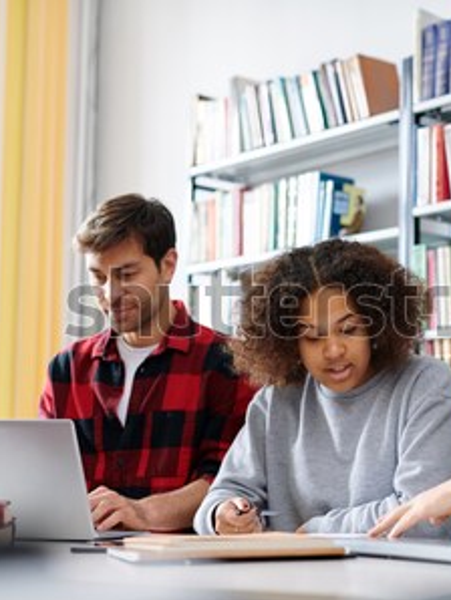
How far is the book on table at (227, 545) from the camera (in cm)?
114.6
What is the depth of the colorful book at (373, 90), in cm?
320.9
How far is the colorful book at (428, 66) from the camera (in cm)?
301.2
